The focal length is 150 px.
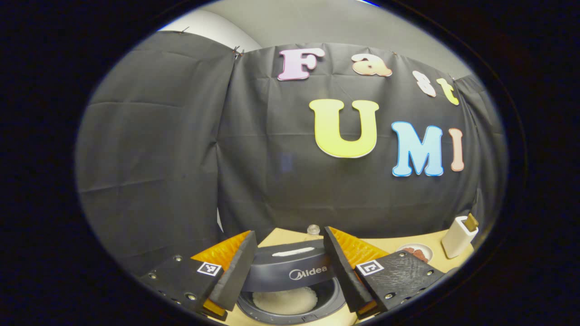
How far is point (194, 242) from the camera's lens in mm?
570

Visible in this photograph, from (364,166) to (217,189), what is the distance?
81.1cm

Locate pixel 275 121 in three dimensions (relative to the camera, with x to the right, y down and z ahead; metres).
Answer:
(-0.072, -0.248, 0.704)

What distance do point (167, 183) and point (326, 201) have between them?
779 millimetres

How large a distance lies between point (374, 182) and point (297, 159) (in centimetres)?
39.8

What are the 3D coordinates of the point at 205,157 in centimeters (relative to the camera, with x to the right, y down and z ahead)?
(-46.7, -4.2, 71.0)

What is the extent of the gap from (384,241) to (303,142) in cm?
69.8

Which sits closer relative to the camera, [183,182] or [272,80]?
[183,182]

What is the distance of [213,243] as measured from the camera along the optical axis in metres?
0.681

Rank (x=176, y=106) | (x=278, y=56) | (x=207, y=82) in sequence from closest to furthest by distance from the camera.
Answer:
(x=176, y=106), (x=207, y=82), (x=278, y=56)

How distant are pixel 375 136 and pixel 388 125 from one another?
0.117 m

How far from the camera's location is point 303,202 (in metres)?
0.685

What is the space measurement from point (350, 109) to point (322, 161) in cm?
32.2

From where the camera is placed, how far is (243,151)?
0.739 m

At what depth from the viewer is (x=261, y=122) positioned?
2.388ft

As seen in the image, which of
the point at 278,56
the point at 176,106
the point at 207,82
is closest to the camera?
the point at 176,106

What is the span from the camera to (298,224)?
701mm

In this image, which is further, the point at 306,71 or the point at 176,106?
the point at 306,71

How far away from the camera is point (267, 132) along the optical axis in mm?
718

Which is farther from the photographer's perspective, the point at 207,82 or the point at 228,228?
the point at 228,228

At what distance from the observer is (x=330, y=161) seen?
637mm

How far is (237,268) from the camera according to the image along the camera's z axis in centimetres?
7.7

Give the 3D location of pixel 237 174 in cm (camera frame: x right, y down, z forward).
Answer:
(-28.9, 6.3, 76.5)
